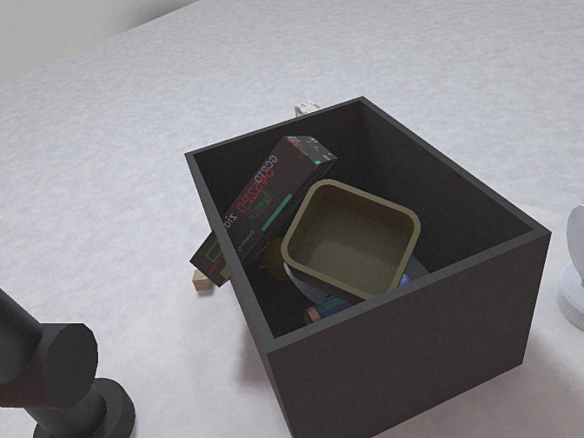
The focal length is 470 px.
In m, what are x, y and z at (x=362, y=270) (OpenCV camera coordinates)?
(0.087, 0.063, 0.579)

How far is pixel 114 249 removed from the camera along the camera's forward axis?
2.155 metres

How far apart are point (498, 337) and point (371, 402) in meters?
0.164

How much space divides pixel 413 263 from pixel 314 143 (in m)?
0.255

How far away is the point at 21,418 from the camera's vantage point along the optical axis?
1.538m

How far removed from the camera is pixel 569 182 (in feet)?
6.536

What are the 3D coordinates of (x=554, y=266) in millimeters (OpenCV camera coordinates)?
(397, 71, 707)

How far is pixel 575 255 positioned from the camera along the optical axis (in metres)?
0.601

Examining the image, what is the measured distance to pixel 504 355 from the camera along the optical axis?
56.4cm

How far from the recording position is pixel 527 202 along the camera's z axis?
6.357ft

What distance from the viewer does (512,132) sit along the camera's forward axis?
2366mm

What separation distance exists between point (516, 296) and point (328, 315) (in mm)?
228

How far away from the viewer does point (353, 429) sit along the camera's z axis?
52.8 cm

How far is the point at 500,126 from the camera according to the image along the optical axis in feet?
7.971

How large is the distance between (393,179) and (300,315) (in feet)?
0.836

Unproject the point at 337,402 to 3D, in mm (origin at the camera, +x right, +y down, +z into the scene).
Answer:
(47, 189, 487)

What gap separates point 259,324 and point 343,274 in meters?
0.179
